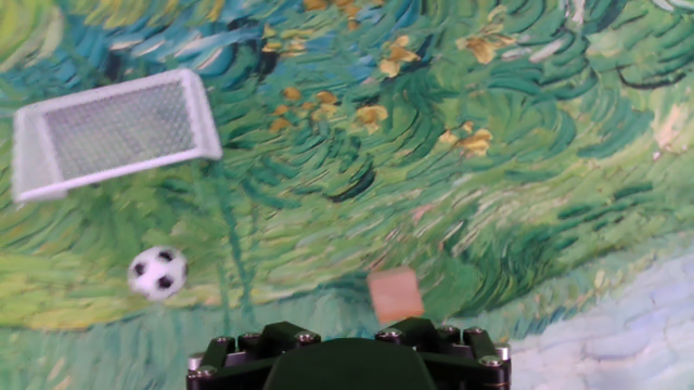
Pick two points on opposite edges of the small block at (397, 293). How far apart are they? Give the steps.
Actual size ≈ 3.1 cm
Endpoints: (372, 299), (418, 289)
Apparent size = √((418 - 372)² + (299 - 289)²) = 47 px
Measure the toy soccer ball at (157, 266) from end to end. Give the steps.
Actual size ≈ 3.5 cm
Endpoints: (157, 247), (157, 300)
Apparent size = 300 - 247 = 53 px
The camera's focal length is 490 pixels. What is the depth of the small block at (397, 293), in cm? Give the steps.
Depth = focal length × actual size / apparent size = 490 × 3.1 / 47 = 32.3 cm
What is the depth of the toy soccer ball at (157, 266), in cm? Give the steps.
Depth = focal length × actual size / apparent size = 490 × 3.5 / 53 = 32.4 cm
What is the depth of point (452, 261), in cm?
35.9
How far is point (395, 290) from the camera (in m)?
0.33
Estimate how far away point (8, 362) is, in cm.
34.3
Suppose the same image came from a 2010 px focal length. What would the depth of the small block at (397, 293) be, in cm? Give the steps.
Depth = focal length × actual size / apparent size = 2010 × 3.1 / 47 = 132.6 cm
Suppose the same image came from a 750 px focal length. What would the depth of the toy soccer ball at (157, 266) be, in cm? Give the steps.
Depth = focal length × actual size / apparent size = 750 × 3.5 / 53 = 49.5 cm
